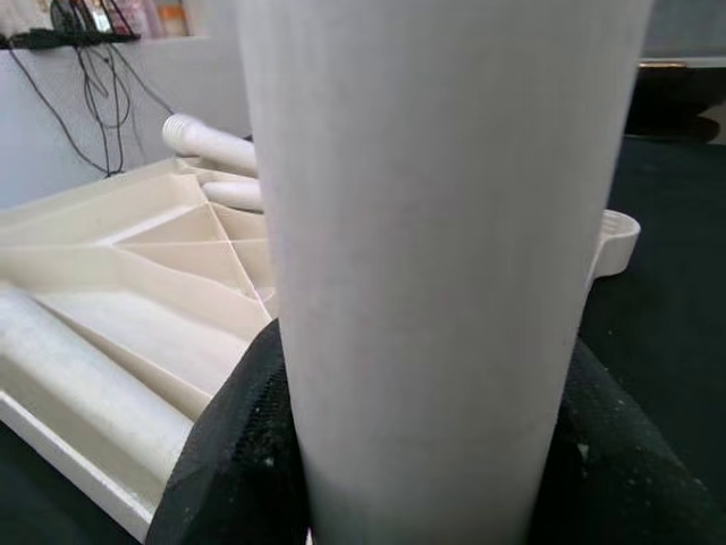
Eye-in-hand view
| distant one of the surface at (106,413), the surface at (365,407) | surface at (106,413) |
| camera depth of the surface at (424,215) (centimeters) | 5 |
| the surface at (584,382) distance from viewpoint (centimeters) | 6 |
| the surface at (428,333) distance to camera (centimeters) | 5 |
